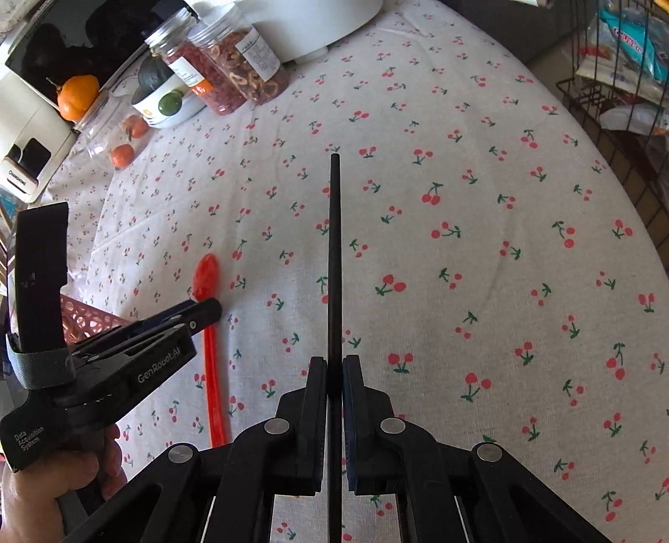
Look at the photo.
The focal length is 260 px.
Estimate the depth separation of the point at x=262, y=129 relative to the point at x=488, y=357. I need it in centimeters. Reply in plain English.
My estimate is 14.2 cm.
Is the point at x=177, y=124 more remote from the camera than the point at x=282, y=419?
yep
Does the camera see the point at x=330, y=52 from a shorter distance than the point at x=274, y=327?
nope
